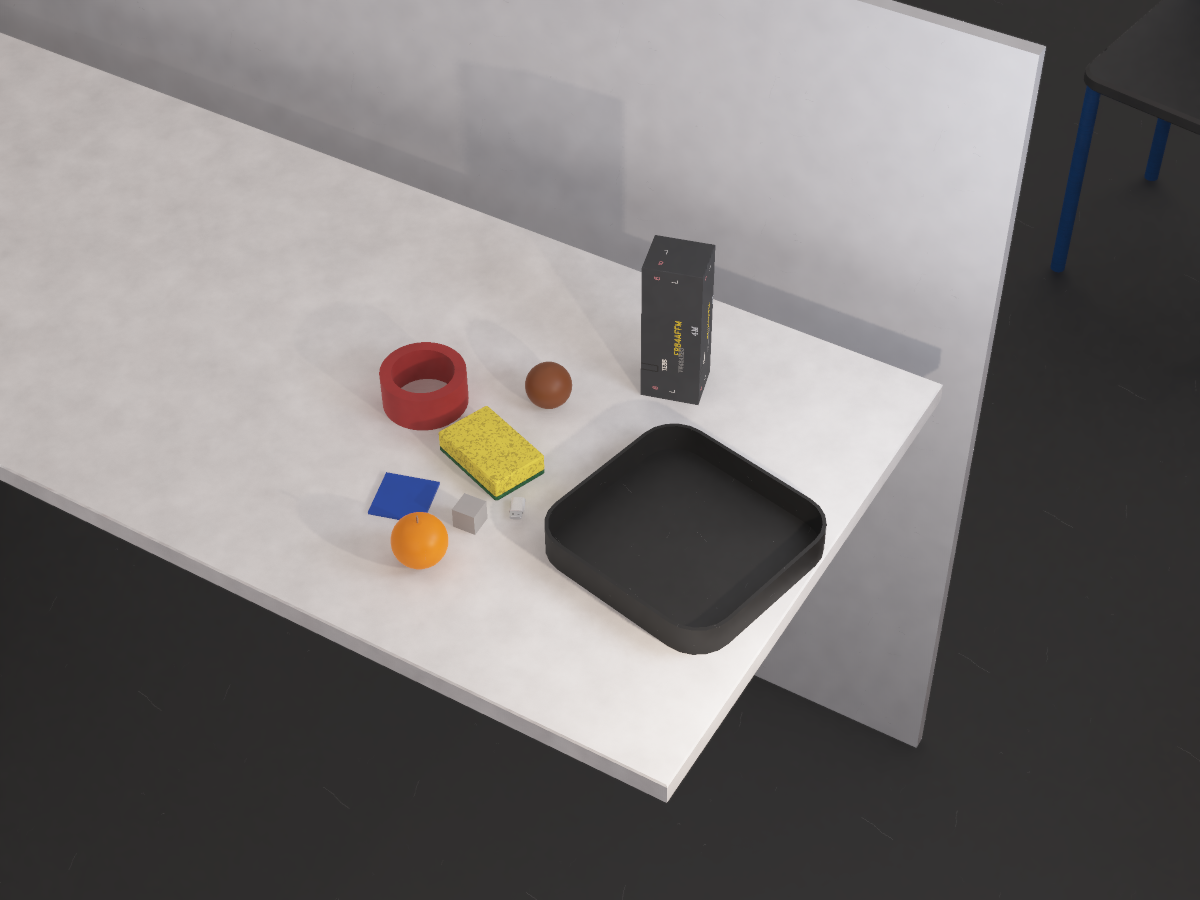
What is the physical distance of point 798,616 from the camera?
3028 millimetres

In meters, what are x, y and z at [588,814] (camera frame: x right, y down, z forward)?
(-0.018, 0.556, 2.998)

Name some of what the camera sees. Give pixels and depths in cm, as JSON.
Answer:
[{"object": "plug", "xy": [516, 508], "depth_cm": 223.5}, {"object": "sponge", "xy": [491, 453], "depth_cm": 226.8}]

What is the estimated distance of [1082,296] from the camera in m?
3.839

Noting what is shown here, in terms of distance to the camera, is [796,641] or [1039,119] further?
[1039,119]

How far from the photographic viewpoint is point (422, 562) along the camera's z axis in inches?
84.70

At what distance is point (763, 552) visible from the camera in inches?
86.29

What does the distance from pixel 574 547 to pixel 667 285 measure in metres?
0.318

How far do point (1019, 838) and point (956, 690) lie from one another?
0.287 metres

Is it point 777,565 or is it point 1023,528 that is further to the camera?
point 1023,528

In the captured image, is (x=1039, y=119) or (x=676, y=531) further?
(x=1039, y=119)

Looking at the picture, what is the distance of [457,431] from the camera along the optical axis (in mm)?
2294

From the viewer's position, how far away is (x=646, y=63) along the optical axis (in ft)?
8.145

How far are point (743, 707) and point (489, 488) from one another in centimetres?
102.5

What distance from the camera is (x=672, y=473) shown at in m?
2.280

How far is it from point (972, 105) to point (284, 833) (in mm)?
1513

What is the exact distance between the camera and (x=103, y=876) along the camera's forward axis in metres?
2.927

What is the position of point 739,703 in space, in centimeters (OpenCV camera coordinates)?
(22.3, 40.6, 314.5)
